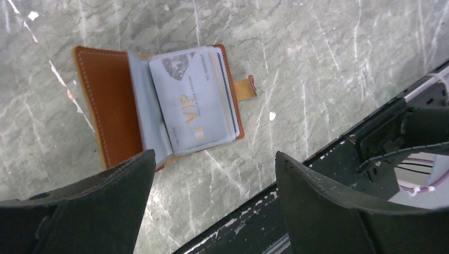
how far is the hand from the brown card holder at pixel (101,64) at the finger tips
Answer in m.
0.103 meters

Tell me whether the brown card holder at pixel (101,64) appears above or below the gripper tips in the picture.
above

